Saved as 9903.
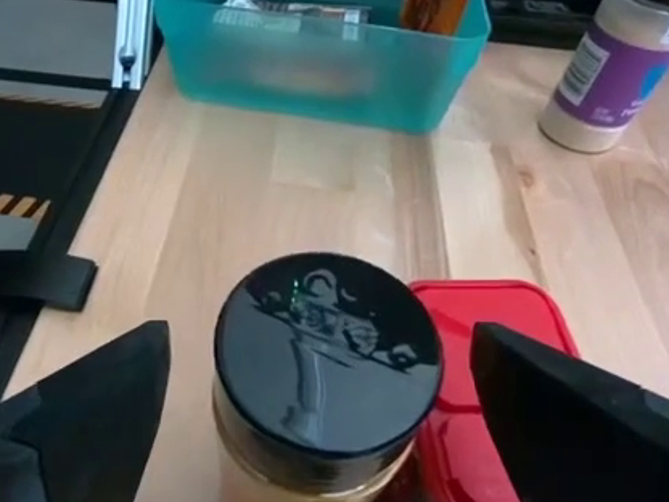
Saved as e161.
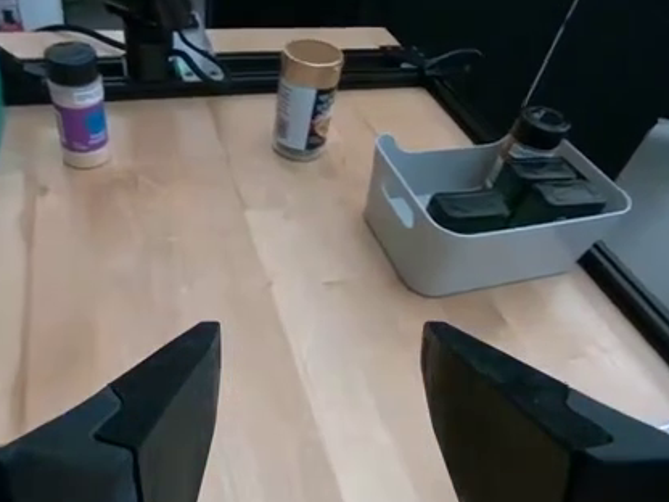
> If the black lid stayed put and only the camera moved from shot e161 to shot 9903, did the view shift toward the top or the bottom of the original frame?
The top
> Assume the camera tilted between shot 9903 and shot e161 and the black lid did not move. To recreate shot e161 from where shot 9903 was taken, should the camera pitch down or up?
Down
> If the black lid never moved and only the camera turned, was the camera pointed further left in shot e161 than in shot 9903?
No
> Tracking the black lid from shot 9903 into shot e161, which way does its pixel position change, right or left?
Left
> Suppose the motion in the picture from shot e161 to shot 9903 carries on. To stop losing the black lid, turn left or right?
Right
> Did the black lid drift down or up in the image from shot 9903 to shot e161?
Up
